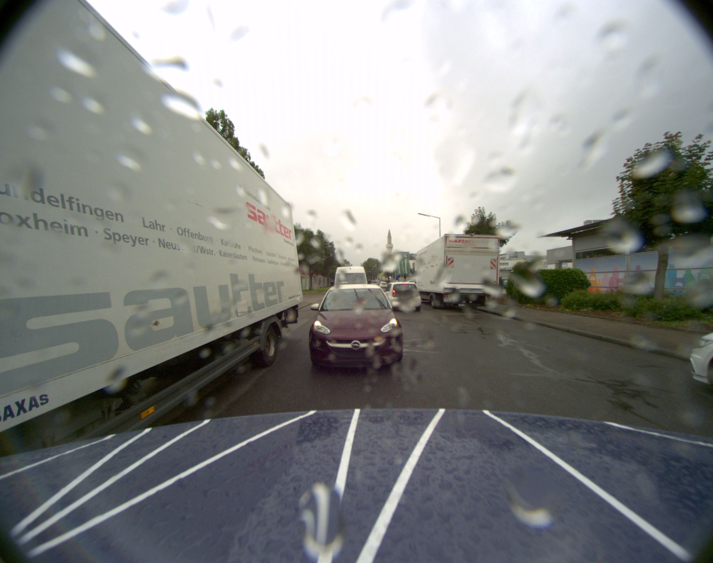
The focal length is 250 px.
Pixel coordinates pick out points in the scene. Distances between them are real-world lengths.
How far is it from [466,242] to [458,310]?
426 cm

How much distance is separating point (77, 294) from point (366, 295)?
4.41 m

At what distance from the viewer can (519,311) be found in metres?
12.5

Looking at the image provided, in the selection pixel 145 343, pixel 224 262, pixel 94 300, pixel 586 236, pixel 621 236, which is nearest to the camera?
pixel 94 300

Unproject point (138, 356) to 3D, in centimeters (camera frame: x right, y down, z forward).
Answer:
(-168, 55, 191)

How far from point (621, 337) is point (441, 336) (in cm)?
486

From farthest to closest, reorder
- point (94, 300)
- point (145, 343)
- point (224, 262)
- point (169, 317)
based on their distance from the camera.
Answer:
1. point (224, 262)
2. point (169, 317)
3. point (145, 343)
4. point (94, 300)

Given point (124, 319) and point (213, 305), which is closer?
point (124, 319)

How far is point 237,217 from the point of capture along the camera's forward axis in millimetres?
3741

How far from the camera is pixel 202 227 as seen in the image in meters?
2.90

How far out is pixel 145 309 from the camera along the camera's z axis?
202 centimetres

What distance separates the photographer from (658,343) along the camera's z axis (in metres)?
6.28

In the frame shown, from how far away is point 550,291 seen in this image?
13.1 m

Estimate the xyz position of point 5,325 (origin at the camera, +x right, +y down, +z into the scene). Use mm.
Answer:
(-1754, 207, 1248)

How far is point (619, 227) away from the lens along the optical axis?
31.8 ft

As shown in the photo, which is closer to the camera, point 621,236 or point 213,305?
point 213,305

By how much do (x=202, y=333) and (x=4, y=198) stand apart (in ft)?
5.63

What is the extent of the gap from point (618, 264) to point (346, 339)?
806 inches

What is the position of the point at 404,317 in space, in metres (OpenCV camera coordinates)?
(2.14, 1.50, 11.43)

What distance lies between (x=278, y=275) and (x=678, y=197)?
486 inches

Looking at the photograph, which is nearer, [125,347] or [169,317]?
[125,347]

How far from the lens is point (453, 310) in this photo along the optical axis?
46.1 ft

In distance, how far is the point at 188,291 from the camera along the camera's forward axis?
2.54 meters
